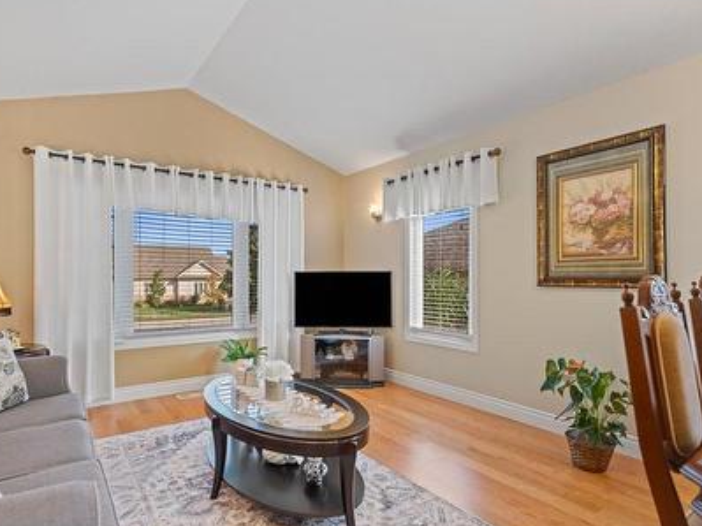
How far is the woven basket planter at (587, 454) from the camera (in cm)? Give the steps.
Edges: (565, 432), (614, 453)
Real size ≈ 30.0 cm
Apparent size = √((614 - 565)² + (453 - 432)²) = 53 px
Focal length ≈ 420 px
Depth = focal length × real size / apparent size = 420 × 30.0 / 53 = 237.7 cm
